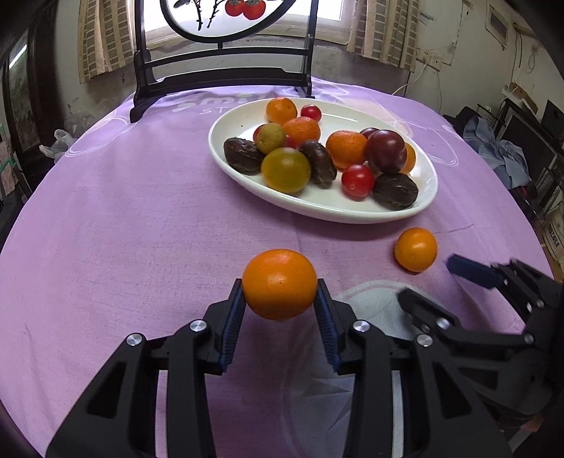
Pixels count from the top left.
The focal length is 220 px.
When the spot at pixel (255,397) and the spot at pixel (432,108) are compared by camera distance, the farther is the spot at pixel (432,108).
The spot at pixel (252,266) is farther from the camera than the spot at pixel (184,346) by 0.041 metres.
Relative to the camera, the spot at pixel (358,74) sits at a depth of 0.807 metres.
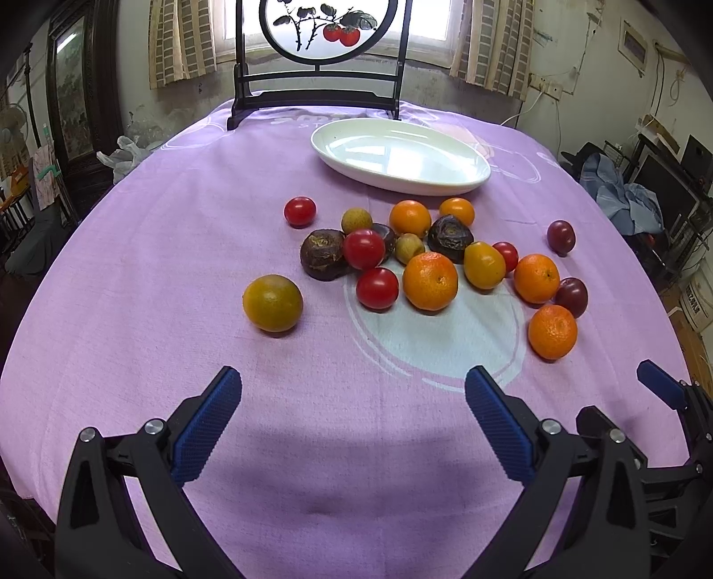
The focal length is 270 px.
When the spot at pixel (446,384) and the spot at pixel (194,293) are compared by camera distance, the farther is the spot at pixel (194,293).
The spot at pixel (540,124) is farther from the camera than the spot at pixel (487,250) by 0.690 metres.
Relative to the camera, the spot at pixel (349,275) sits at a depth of 0.222 metres.
